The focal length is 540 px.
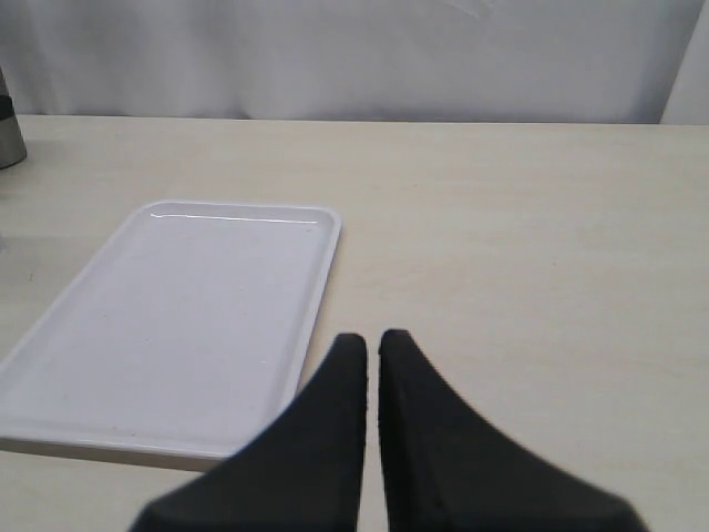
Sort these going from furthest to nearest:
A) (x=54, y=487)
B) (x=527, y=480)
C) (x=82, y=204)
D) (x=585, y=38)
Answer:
(x=585, y=38) > (x=82, y=204) > (x=54, y=487) > (x=527, y=480)

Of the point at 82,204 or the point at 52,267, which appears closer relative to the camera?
the point at 52,267

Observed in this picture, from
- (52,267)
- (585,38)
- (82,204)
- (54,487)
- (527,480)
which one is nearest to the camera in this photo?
(527,480)

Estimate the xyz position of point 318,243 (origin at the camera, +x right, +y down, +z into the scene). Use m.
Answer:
(-0.031, -0.002, 0.487)

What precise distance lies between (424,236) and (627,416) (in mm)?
220

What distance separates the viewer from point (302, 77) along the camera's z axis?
0.70 metres

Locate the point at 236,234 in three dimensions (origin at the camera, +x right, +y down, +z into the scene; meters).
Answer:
(-0.107, -0.010, 0.501)

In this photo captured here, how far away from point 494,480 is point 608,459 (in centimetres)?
29.4

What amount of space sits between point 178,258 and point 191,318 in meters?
0.08

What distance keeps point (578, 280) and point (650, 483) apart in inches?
6.85

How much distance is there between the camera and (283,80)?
0.71m

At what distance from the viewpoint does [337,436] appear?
0.241ft

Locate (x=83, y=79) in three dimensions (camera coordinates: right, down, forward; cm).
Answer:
(-36.1, -22.2, 73.8)

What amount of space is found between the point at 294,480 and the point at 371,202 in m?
0.49

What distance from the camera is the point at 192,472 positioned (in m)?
0.31

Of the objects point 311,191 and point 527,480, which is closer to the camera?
point 527,480

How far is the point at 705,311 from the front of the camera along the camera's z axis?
406 mm

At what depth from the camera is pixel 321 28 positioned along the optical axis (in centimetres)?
66.8

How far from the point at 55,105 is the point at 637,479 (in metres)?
0.80

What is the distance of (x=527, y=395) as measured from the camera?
1.134ft

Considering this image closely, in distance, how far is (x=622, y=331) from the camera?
1.280 feet

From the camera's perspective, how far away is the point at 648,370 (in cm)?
36.1

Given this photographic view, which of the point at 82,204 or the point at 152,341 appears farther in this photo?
the point at 82,204
